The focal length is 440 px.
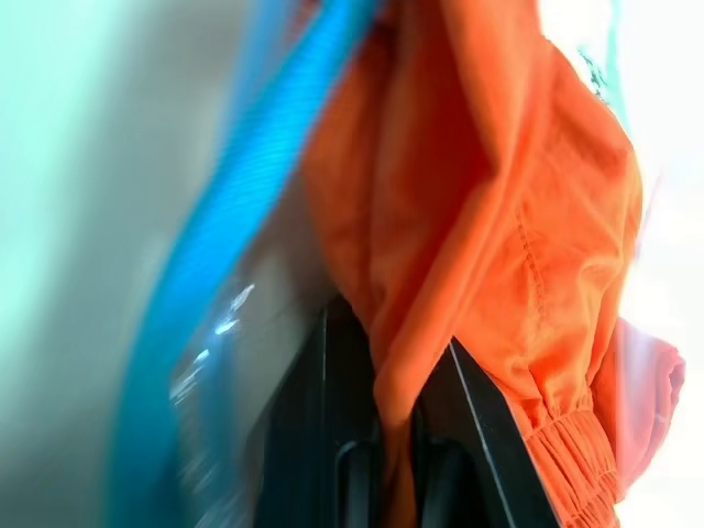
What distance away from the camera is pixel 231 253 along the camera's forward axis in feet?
0.249

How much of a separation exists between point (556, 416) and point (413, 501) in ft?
0.222

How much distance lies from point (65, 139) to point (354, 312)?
0.060 m

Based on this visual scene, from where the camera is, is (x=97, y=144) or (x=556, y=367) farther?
(x=556, y=367)

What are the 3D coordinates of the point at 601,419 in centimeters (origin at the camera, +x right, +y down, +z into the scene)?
(7.7, 4.7, 12.9)

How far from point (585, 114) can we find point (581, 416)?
8.4 centimetres

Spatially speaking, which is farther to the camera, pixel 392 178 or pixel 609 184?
pixel 609 184

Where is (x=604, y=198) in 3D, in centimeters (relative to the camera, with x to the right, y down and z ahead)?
(7.3, -1.8, 12.1)

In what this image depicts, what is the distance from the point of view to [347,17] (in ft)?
0.227

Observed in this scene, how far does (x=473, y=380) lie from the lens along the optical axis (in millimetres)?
64

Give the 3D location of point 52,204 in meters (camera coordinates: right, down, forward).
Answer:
(-0.051, -0.010, 0.074)

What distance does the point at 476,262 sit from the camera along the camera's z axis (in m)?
0.063

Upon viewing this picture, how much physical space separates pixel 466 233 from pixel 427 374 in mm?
21

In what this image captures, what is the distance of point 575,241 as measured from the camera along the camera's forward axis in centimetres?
11.5

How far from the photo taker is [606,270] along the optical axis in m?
0.124

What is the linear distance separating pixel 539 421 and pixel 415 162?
0.080m

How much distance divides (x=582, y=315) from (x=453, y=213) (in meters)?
0.074

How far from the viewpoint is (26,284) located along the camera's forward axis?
7.1 cm

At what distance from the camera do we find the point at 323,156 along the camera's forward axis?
74 millimetres

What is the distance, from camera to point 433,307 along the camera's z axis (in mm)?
63

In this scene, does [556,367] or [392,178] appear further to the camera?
[556,367]
